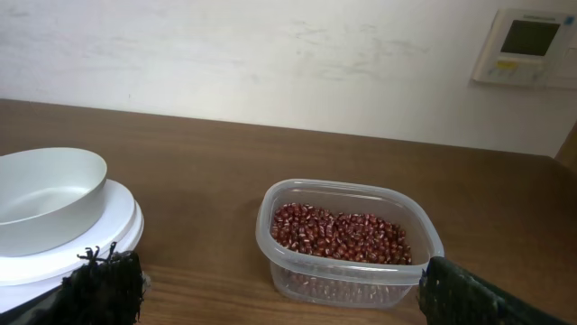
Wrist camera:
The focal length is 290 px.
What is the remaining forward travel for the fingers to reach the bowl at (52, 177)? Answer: 199 millimeters
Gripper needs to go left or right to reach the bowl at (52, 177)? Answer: Left
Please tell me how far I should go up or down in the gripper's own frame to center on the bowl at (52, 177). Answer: 71 millimeters down
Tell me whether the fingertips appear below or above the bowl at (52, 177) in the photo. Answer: Below
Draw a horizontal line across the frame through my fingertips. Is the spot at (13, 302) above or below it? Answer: Below
